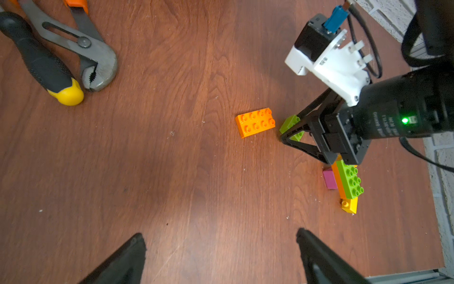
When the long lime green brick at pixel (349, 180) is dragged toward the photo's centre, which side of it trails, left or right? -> Right
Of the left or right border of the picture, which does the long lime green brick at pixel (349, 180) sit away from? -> Left
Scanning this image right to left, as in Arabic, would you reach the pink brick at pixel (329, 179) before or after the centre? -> Before
